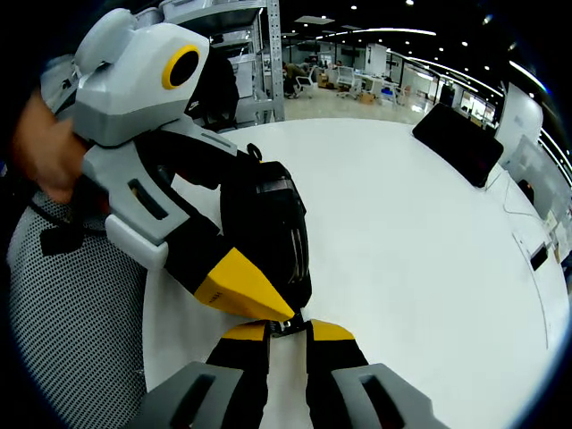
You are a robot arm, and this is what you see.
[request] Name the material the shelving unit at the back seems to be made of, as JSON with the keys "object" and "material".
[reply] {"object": "shelving unit", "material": "metal"}
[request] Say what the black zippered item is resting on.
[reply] on the white table
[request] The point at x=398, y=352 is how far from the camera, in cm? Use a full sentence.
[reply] From the viewpoint of this photo, the point at x=398, y=352 is 10.8 centimeters away.
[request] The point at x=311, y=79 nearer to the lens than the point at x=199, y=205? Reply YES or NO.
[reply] NO
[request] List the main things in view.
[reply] robotic grippers, black zippered pouch, white table, mesh chair, metal shelving, monitors
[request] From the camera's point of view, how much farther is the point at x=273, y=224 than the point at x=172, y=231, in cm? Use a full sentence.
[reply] The front-to-back separation from the point at x=172, y=231 back to the point at x=273, y=224 is 3.1 centimeters.
